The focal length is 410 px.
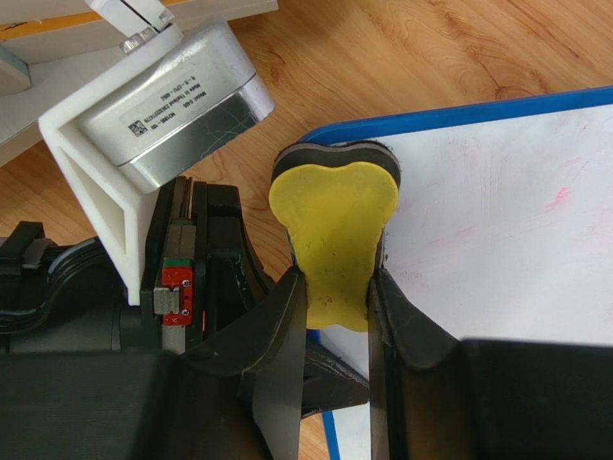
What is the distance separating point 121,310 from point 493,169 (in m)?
0.134

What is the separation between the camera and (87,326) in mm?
129

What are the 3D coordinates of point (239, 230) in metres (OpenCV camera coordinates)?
(-0.022, 0.000, 0.140)

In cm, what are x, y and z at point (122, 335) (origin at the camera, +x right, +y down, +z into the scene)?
(-5.2, 3.0, 12.1)

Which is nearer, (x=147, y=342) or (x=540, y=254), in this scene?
(x=147, y=342)

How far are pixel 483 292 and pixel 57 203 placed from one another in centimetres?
26.3

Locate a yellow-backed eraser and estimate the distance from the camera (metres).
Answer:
(336,225), 0.117 metres

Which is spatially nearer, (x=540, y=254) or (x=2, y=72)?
(x=540, y=254)

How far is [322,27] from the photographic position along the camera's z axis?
0.938 feet

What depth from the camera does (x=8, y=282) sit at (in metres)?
0.133

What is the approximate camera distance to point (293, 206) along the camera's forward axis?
114 millimetres

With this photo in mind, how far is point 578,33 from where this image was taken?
286 mm

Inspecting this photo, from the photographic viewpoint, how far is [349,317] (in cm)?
13.8

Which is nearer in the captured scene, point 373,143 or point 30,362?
point 30,362

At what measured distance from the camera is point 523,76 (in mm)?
285

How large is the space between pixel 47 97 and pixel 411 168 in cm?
25.1

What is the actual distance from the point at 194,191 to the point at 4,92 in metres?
0.204

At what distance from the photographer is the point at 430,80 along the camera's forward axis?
0.284 metres
